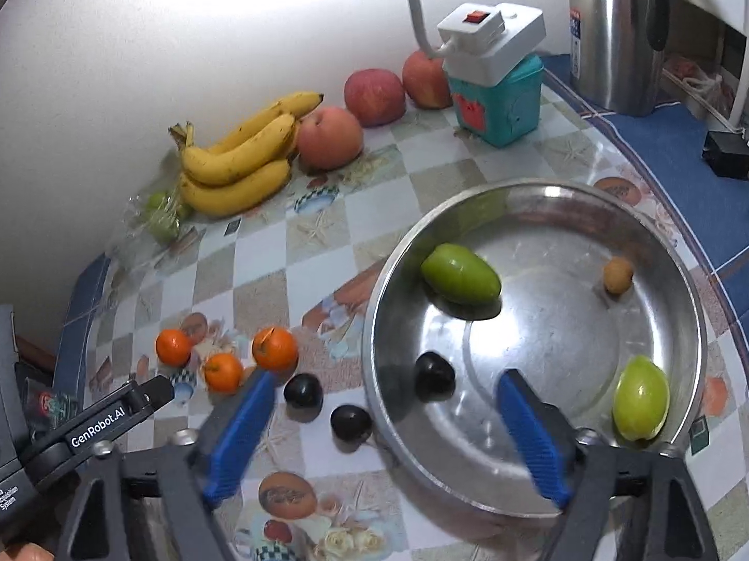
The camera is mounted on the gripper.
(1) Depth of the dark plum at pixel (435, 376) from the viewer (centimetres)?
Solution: Estimated at 18.9 cm.
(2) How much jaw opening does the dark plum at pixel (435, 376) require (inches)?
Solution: Close to 1.0 in.
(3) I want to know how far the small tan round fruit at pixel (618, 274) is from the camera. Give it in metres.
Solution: Close to 0.179 m.
